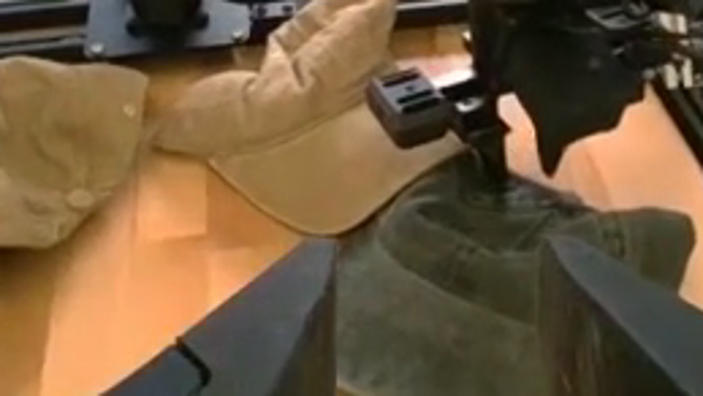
depth of point column 511, row 326
Give it in mm. Number only. 473
What's the distance to point column 658, row 52 from the camera position in mm? Number only. 432
How far is point column 533, row 275 from me, looking through this camera in mm? Number only. 480
What distance is point column 1, row 245 from the camera at in mm? Number only. 507
